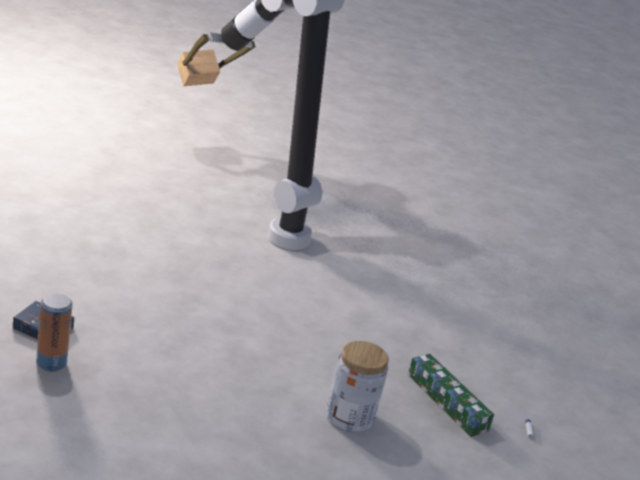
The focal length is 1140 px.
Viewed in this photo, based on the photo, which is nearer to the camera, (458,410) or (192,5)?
(458,410)

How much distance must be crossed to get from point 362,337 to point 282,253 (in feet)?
1.054

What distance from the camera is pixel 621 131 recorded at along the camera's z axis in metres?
3.476

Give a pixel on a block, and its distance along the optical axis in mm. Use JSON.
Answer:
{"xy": [199, 68], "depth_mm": 2591}

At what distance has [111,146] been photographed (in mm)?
2752

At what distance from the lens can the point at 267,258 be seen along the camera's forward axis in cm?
243.8

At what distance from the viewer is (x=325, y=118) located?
123.59 inches

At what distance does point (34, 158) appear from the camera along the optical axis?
262.8 cm

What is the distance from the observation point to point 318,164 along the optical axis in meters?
2.881

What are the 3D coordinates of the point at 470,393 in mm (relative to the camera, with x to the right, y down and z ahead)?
(276, 281, 2080)

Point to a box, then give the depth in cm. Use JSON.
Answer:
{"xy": [451, 395], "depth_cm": 206.4}

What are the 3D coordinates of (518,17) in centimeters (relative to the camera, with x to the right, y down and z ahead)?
(75.1, -84.2, 429.8)

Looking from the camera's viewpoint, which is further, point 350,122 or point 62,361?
point 350,122

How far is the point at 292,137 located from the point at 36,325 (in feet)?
2.249

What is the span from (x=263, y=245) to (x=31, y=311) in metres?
0.588

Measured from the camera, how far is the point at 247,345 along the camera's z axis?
2150 mm

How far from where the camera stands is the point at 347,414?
1962mm

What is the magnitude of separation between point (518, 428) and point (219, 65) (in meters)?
1.109

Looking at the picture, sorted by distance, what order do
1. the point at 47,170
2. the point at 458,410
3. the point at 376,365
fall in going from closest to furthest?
1. the point at 376,365
2. the point at 458,410
3. the point at 47,170
